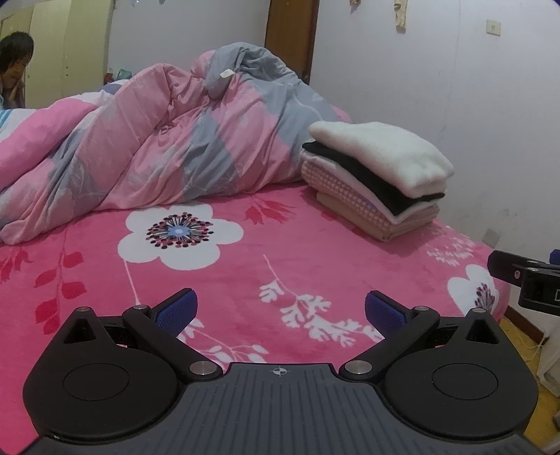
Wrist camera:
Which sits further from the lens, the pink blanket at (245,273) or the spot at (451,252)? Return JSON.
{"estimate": "spot at (451,252)"}
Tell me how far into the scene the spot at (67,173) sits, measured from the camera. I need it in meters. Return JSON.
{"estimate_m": 0.40}
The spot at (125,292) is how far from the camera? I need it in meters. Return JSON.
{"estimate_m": 0.33}
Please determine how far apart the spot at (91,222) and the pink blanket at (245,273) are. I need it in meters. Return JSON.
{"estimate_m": 0.37}
